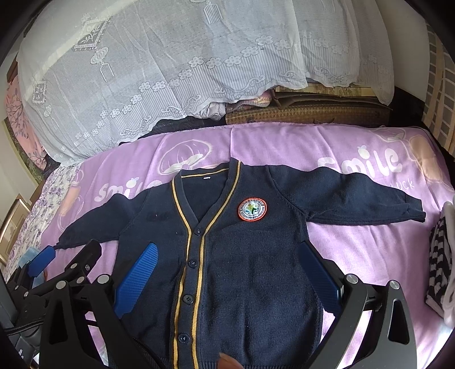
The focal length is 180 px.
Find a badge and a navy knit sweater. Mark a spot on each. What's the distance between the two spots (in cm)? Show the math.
Badge: pixel (253, 208), depth ≈ 30.1 cm
Navy knit sweater: pixel (228, 286), depth ≈ 21.1 cm
Difference in the image plane ≈ 10.8 cm
Depth difference = 30.1 − 21.1 = 9.0 cm
Distance = √(difference in the image plane² + depth difference²) = √(10.8² + 9.0²) = 14.1 cm
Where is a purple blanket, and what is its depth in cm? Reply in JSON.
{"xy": [340, 243], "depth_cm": 22.3}
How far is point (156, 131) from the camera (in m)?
0.649
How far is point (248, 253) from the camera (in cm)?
24.6
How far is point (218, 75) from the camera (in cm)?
47.3
